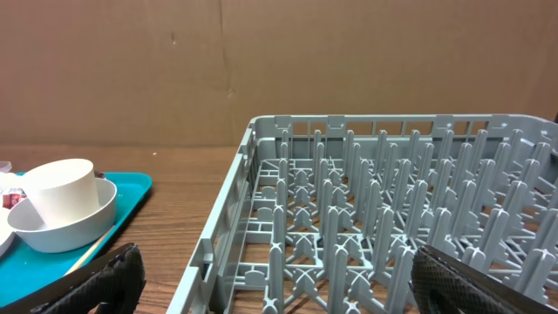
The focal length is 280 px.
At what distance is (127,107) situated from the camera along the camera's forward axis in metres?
0.626

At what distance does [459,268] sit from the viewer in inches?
2.90

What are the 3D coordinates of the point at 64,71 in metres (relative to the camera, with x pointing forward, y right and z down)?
(0.599, -0.454, -0.181)

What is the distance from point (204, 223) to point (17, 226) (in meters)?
0.217

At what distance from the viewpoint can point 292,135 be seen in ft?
1.697

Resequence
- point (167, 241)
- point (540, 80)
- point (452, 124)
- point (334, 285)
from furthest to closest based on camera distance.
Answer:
1. point (540, 80)
2. point (452, 124)
3. point (167, 241)
4. point (334, 285)

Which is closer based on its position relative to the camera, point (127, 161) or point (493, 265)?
point (493, 265)

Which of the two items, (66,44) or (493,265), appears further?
(66,44)

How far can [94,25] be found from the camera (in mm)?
552

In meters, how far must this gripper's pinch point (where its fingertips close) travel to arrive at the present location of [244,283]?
0.215

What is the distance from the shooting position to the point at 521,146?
46.6cm

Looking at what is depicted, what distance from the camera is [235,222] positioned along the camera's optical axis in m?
0.303

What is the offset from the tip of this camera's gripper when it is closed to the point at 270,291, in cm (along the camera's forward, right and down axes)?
(14.5, -0.5, 8.1)

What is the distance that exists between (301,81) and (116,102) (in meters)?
0.409

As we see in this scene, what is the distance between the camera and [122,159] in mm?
599

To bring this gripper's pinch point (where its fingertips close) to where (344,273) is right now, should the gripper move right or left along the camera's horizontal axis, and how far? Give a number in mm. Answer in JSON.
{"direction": "right", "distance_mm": 55}

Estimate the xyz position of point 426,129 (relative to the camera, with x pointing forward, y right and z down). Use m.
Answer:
(0.525, 0.280, -0.049)

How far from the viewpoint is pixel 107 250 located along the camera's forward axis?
355 millimetres

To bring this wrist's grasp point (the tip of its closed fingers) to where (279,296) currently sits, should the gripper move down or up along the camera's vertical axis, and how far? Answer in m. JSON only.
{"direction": "down", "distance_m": 0.085}

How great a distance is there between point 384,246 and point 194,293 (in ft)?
0.612

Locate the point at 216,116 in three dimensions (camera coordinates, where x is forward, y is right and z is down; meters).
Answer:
(0.622, -0.131, -0.087)

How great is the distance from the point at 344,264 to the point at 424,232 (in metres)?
0.181

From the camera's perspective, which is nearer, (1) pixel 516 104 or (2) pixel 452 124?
(2) pixel 452 124

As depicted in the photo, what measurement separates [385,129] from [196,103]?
39.1 cm

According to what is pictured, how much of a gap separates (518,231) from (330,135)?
0.291 m

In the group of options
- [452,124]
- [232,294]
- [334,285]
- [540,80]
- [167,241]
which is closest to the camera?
[334,285]

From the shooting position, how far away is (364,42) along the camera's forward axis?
0.536m
